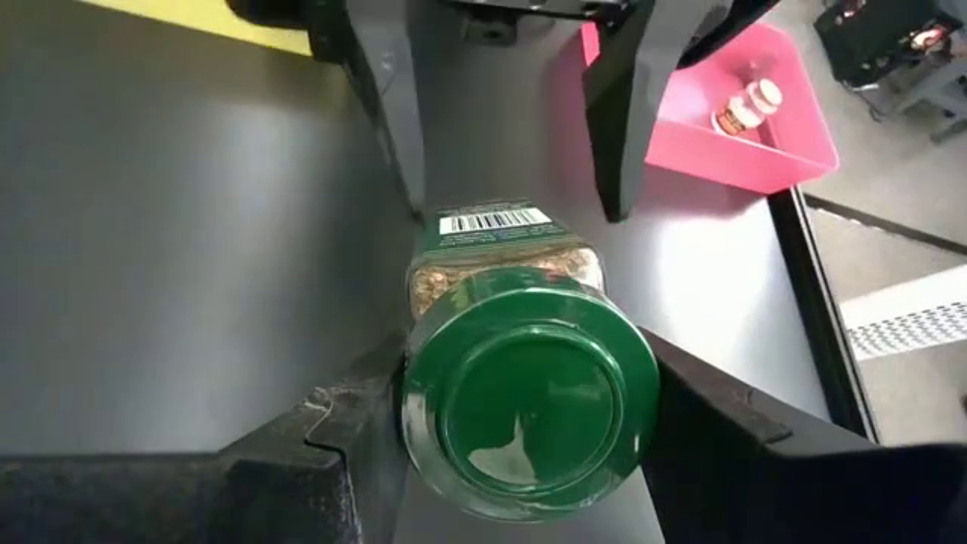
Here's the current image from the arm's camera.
How far apart are the jaw tips and the green-lidded spice jar seen at (532, 375)? Answer: 32mm
